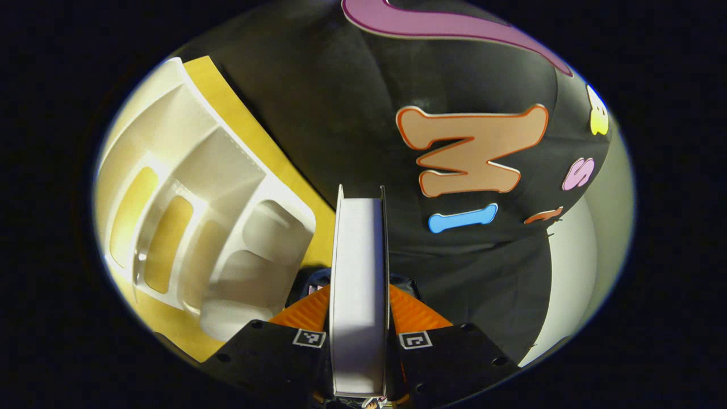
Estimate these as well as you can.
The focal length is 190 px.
estimated depth of the yellow table located at (255, 130)	35.7 cm
estimated depth of the spot at (468, 113)	23.5 cm
estimated depth of the spot at (433, 208)	56.6 cm
